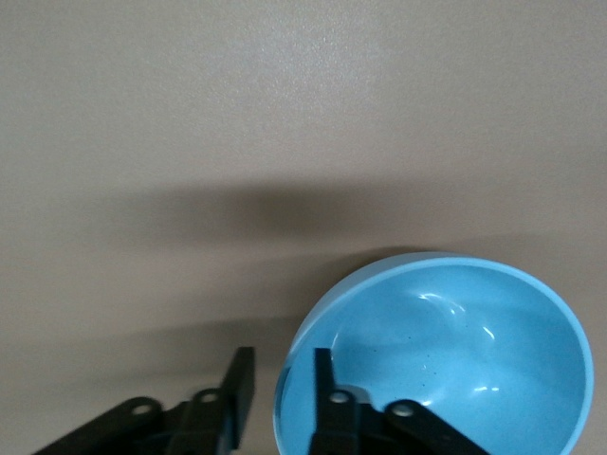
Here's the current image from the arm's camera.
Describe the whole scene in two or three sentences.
A glossy blue bowl rests at the lower right on a plain, pale surface. Two black gripper fingers come in from the bottom, one of them overlapping the bowl. Soft, dark shadows stretch across the surface, and the rest of it is bare.
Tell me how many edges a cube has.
A cube has 12 edges.
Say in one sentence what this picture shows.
A light blue bowl sits on a plain greyish-beige surface, with two black gripper fingers reaching in from the bottom edge.
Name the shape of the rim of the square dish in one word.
Round
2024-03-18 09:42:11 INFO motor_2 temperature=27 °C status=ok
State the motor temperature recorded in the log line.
The recorded motor temperature is 27 °C.
Please tell me the depth of point (219, 85) as seen from the camera. Round it. Answer in a sentence.
In camera coordinates, point (219, 85) has a depth of 0.17 m.
